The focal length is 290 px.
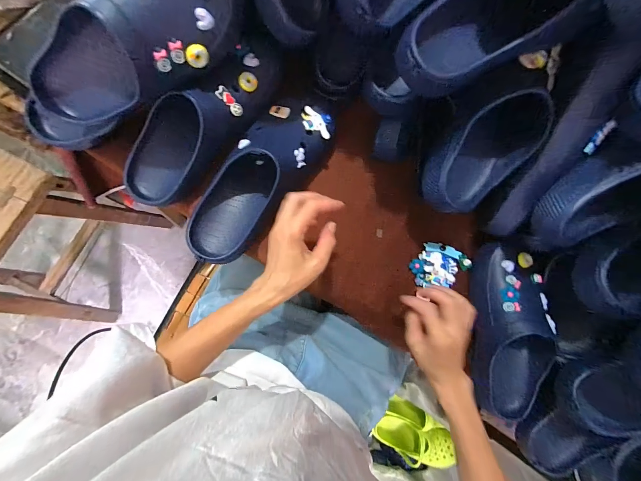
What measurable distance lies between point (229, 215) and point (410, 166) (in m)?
0.298

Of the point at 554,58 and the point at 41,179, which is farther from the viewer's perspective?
the point at 41,179

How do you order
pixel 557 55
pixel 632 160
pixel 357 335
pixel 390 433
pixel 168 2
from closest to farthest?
pixel 168 2
pixel 632 160
pixel 557 55
pixel 357 335
pixel 390 433

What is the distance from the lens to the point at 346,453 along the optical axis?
336mm

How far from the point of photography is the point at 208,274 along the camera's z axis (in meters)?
0.639

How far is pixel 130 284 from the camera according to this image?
3.516 feet

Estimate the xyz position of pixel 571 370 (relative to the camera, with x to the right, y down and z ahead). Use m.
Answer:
(0.417, 0.215, 0.487)

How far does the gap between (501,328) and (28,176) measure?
0.902 meters

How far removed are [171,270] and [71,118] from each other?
81.0 cm

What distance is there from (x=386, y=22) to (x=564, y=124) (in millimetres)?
257

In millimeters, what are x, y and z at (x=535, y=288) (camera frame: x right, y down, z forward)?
(347, 77, 474)

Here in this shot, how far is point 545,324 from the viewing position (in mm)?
455

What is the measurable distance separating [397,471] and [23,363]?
4.431 feet

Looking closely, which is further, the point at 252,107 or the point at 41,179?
the point at 41,179

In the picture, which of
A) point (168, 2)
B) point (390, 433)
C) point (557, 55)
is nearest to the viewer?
point (168, 2)

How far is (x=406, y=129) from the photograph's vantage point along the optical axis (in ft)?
1.486

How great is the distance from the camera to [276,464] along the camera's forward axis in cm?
24.5

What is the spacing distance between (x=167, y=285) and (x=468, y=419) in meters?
1.045

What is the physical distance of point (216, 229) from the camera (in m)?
0.442

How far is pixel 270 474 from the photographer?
230mm

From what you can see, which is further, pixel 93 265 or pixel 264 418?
pixel 93 265

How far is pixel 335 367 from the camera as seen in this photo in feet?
1.659

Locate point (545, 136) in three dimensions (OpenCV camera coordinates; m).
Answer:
(0.292, -0.135, 0.381)
